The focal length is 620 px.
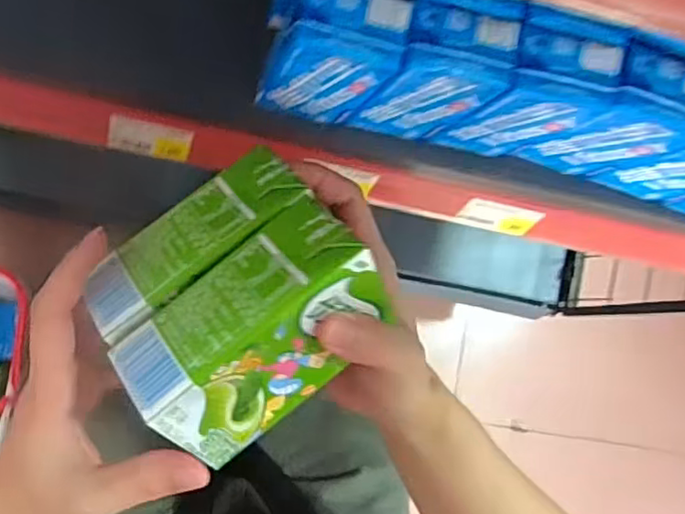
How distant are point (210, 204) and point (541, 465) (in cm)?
138.8

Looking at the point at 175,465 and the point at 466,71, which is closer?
the point at 175,465

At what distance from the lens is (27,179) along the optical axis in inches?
27.15

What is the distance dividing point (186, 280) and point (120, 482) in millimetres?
86

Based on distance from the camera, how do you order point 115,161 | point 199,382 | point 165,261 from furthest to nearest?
point 115,161, point 165,261, point 199,382

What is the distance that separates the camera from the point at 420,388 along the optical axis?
0.314 meters

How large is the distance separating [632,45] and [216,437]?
34.1 cm

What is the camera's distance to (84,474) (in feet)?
0.755

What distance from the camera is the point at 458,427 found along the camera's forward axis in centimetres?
33.6

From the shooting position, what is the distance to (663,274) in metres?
0.731

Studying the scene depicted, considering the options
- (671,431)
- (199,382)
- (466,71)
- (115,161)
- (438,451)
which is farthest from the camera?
(671,431)

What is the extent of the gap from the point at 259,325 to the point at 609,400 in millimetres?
1288

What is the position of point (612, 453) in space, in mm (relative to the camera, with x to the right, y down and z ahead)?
(520, 400, 1360)

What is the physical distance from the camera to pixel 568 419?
1.428m

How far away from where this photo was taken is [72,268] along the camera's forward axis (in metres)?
0.240

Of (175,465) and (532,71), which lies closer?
(175,465)

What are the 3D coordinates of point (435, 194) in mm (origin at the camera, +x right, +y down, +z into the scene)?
(100, -70, 774)

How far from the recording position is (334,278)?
23.7 centimetres

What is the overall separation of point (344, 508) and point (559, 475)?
3.589ft

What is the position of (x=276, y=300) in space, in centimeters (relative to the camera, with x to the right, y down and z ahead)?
(-2.6, 1.7, 23.2)

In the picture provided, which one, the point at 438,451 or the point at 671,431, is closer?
the point at 438,451

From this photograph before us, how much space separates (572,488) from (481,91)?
125.1cm

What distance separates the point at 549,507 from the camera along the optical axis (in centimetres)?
36.3
